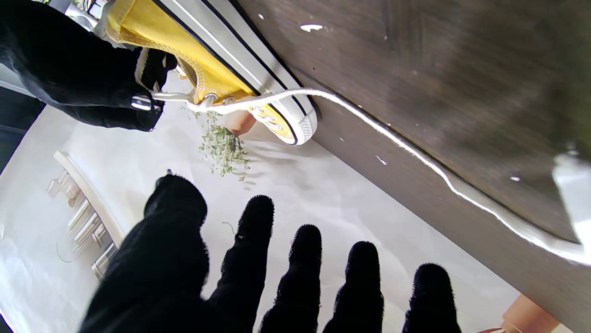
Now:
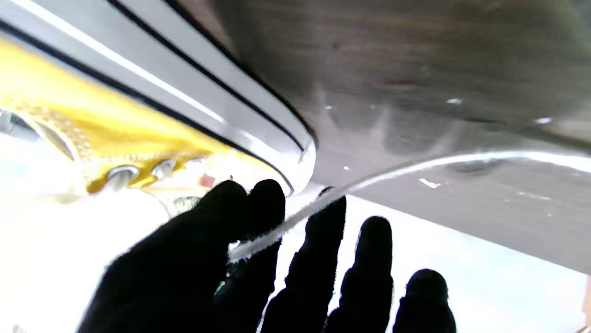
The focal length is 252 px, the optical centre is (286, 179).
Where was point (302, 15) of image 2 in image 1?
[295, 44]
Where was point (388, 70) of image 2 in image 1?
[326, 74]
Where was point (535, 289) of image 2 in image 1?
[463, 281]
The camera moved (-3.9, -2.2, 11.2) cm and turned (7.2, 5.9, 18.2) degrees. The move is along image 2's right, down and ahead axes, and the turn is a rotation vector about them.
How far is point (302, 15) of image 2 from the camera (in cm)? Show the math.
Match in image 1: (295, 44)
Lens distortion: small
Without the rotation = (295, 44) rotated by (-7.2, -5.9, -18.2) degrees = (234, 89)
Disparity in y = 89 − 15 = 74 px
Pixels from centre = 89 − 179 = -90 px
Depth = (focal length × move down − pixels from centre × move ahead) / disparity = (252 × (-2.2) − (-90) × 11.2) / 74 = (-554.4 − (-1008)) / 74 = 453.6 / 74 = 6.1 cm
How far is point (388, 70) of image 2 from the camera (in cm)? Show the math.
Match in image 1: (326, 74)
Lens distortion: small
Without the rotation = (326, 74) rotated by (-7.2, -5.9, -18.2) degrees = (271, 107)
Disparity in x = 271 − 388 = -117 px
Pixels from centre = 271 − 286 = -15 px
Depth = (focal length × move right − pixels from centre × move ahead) / disparity = (252 × (-3.9) − (-15) × 11.2) / (-117) = (-982.8 − (-168)) / (-117) = -814.8 / (-117) = 7.0 cm
